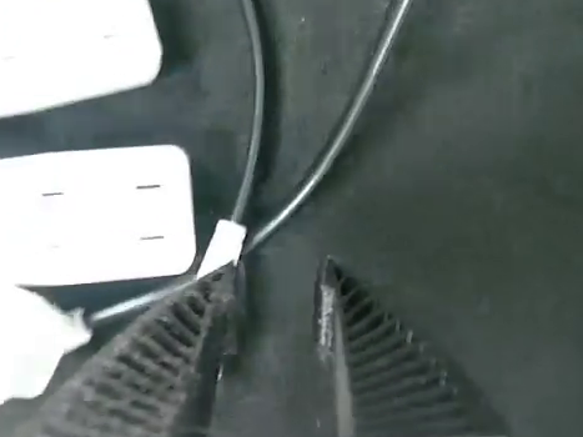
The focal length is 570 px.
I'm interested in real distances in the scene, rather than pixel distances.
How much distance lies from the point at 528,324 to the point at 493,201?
0.114 ft

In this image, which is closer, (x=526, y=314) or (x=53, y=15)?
(x=53, y=15)

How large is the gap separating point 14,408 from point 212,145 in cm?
9.4

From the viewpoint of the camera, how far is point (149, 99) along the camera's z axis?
146mm

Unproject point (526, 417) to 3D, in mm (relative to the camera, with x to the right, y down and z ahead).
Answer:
(64, 55, 158)

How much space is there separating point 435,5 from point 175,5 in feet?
0.213

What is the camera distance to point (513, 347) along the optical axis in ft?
0.507

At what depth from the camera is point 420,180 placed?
148mm

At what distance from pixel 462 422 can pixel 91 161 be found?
3.85 inches

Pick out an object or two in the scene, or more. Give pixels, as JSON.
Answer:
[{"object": "cord", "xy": [325, 152]}]

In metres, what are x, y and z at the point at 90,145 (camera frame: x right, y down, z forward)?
(-0.053, -0.019, 0.149)

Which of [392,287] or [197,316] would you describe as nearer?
[197,316]

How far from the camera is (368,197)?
149mm

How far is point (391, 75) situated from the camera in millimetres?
143

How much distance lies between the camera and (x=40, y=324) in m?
0.138

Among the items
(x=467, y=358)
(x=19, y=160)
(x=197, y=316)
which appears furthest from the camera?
(x=467, y=358)

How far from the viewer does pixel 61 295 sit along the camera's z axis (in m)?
0.155

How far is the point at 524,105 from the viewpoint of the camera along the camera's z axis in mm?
144
